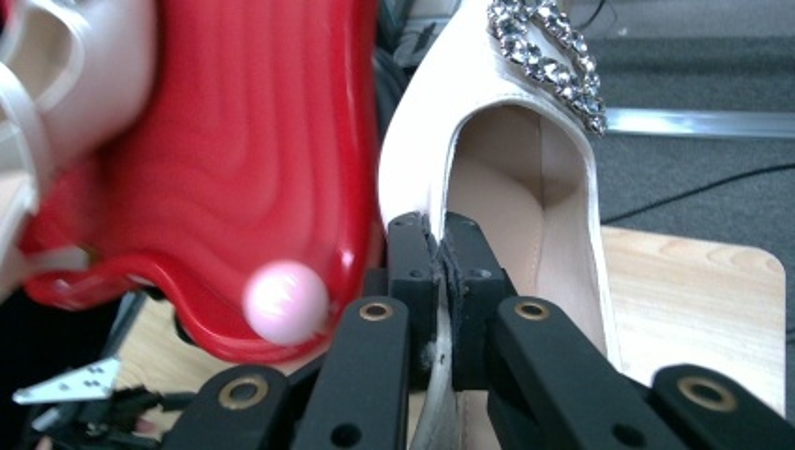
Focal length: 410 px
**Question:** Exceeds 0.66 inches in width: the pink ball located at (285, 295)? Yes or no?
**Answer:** Yes.

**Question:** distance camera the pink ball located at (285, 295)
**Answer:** 15.3 centimeters.

